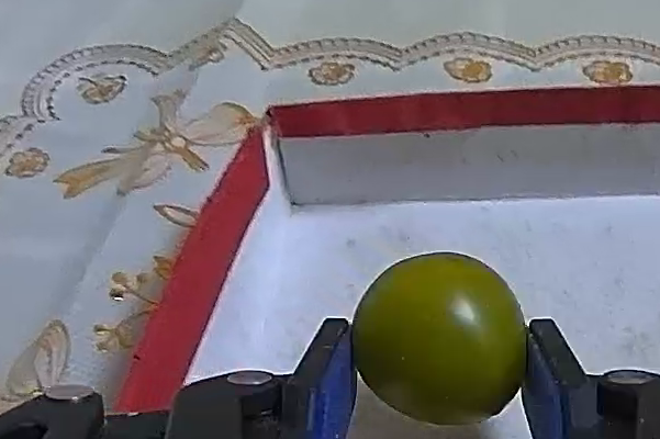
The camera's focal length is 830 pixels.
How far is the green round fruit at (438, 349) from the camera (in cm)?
15.0
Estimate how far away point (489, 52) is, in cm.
32.6
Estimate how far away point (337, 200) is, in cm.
24.3
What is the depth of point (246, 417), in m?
0.099
